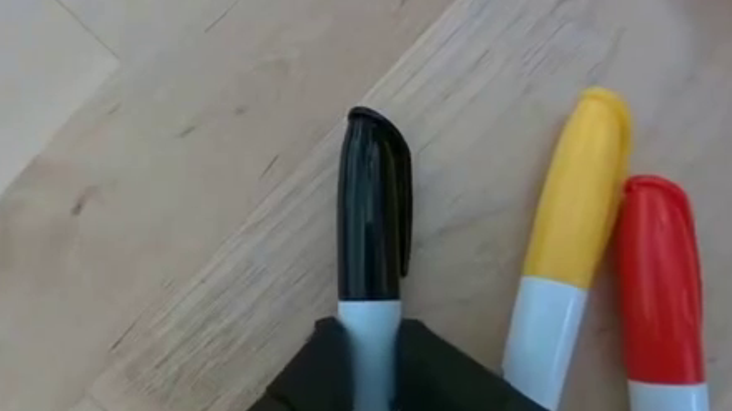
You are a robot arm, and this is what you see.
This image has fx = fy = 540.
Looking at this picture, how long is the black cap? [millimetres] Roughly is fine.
about 34 millimeters
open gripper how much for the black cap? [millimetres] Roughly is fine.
about 14 millimeters
